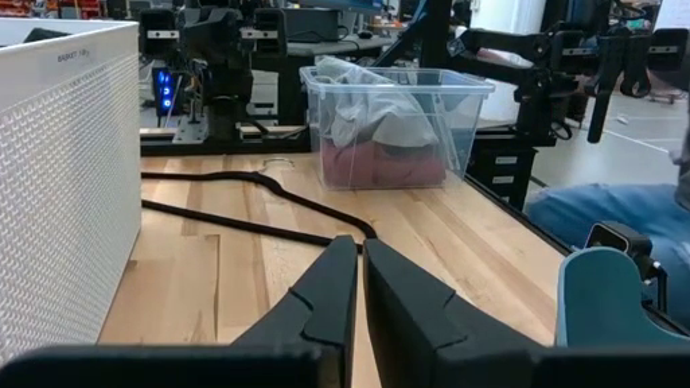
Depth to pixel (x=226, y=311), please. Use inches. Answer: Around 14.3 inches
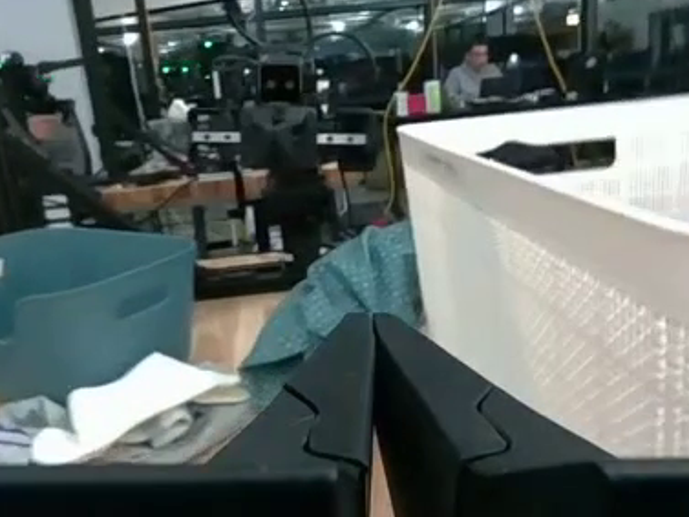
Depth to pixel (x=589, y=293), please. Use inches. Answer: Around 7.7 inches
